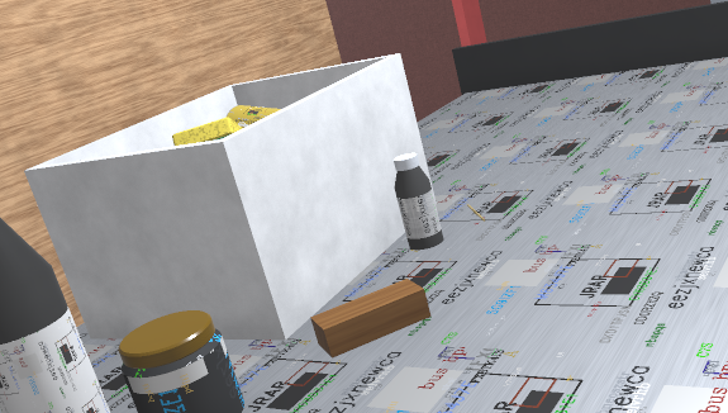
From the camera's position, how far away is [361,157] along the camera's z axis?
1061 mm

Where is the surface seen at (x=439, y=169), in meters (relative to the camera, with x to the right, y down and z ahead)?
(0.125, -0.062, 1.405)

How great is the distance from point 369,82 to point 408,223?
0.614 ft

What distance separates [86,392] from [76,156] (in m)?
0.433

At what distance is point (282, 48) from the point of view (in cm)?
199.6

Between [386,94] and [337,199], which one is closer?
[337,199]

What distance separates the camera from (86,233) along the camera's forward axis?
99.1 centimetres

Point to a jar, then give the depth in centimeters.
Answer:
(181, 379), 71.4 centimeters

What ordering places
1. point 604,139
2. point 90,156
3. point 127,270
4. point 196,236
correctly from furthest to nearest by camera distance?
1. point 604,139
2. point 90,156
3. point 127,270
4. point 196,236

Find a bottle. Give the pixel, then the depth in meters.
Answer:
(417, 203), 1.042 meters

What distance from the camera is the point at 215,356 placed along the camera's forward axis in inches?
28.94

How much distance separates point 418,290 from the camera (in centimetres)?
85.5

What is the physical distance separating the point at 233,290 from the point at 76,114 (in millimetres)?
767

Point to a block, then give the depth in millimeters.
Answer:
(370, 317), 840 millimeters

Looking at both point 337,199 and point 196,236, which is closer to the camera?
point 196,236

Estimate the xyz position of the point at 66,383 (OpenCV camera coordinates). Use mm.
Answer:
(-234, 139, 677)

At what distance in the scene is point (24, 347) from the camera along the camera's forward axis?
2.155 feet

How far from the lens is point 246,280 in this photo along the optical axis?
2.948 feet

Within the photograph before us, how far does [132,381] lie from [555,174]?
70.8cm

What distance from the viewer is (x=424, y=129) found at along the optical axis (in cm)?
172.5
